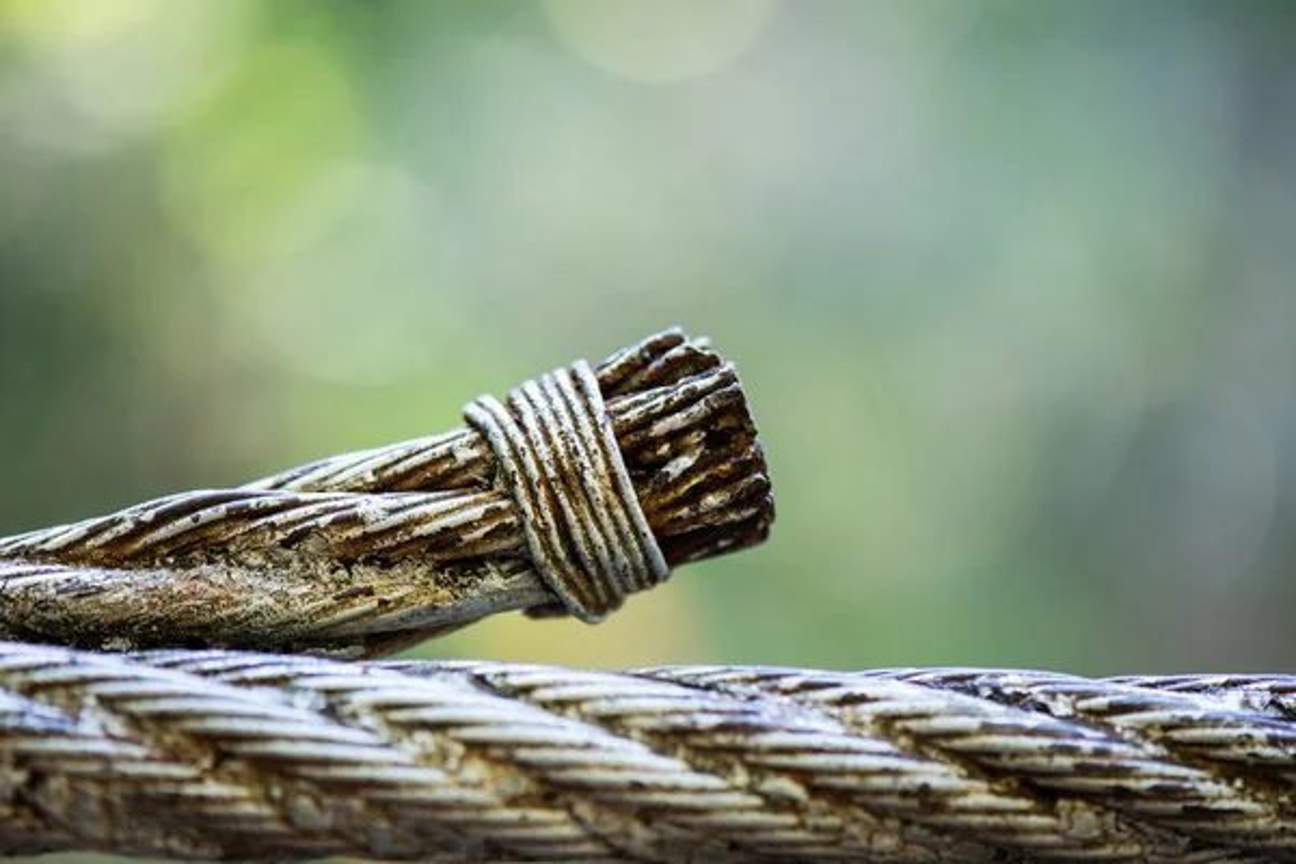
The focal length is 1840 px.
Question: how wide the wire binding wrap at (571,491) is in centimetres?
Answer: Approximately 1.0 cm

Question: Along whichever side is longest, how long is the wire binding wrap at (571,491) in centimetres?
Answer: Approximately 2.1 cm

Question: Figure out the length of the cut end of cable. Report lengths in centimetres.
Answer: Approximately 2.0 cm

